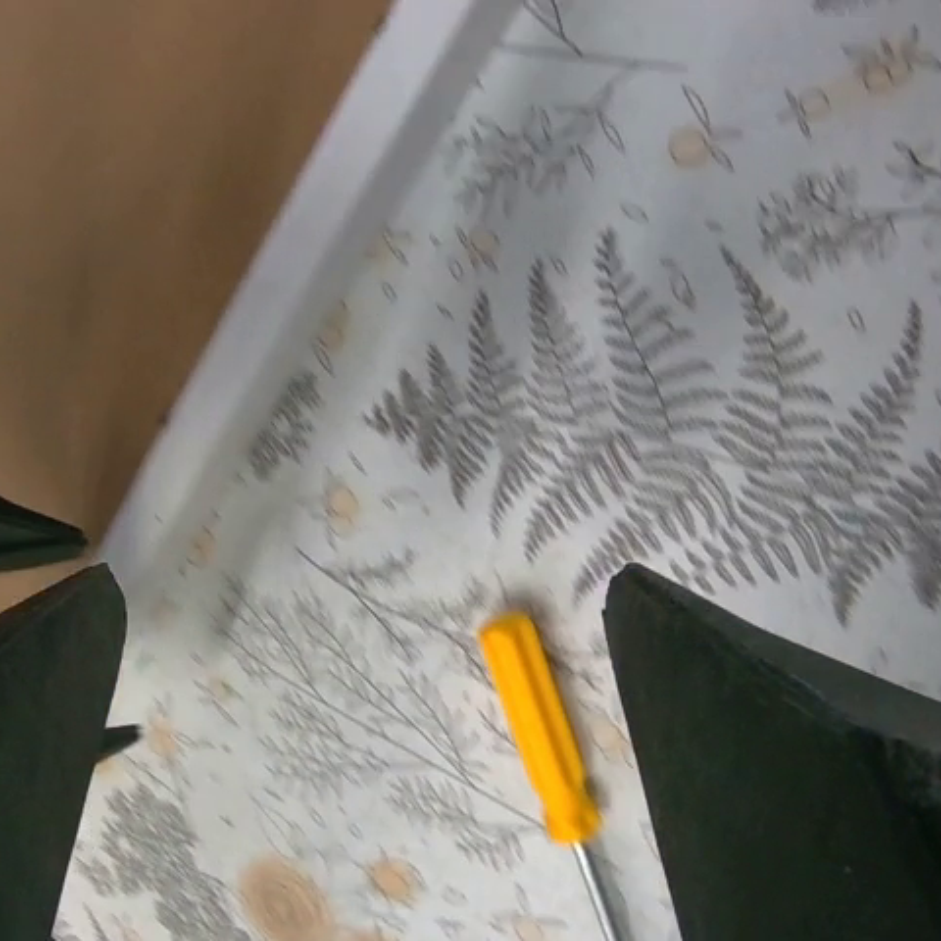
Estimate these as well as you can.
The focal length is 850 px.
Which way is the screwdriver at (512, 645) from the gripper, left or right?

Right

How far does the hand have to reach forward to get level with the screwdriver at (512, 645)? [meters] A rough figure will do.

0.04 meters

